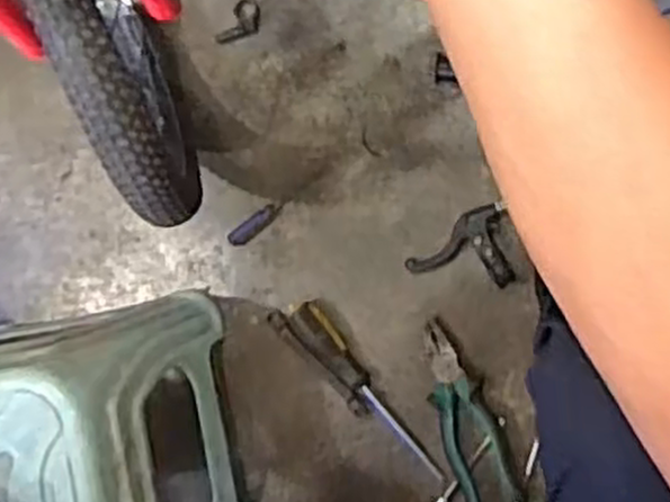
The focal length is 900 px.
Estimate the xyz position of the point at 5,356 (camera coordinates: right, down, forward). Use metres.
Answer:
(-0.276, 0.087, 0.813)

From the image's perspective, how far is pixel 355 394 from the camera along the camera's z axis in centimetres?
91.7

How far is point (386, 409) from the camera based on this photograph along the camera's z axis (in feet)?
2.989

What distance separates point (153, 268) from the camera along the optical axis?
0.974 meters

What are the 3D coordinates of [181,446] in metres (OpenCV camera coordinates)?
(-0.157, 0.203, 0.990)

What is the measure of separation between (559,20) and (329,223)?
0.678 meters

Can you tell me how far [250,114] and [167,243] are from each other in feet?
0.525

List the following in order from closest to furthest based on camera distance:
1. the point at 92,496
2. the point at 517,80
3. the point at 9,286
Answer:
the point at 517,80 < the point at 92,496 < the point at 9,286

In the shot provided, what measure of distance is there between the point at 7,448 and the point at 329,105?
16.73 inches

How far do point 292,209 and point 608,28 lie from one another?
0.701 metres

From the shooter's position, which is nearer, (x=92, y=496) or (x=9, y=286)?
(x=92, y=496)

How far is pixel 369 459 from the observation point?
3.027ft

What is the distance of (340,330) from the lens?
92.5cm

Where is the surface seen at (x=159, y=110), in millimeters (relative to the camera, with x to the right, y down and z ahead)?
(-171, -139, 909)

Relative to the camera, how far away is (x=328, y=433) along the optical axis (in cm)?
93.2

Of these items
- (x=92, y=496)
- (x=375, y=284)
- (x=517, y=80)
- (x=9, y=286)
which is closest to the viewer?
(x=517, y=80)

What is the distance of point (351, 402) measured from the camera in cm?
92.0

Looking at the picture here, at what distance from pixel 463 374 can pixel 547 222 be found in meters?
0.609

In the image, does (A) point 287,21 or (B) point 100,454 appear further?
(A) point 287,21

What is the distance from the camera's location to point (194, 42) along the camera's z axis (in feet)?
3.153

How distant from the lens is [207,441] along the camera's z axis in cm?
90.8

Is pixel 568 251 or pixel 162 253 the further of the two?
pixel 162 253

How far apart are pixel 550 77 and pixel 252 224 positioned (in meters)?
0.689
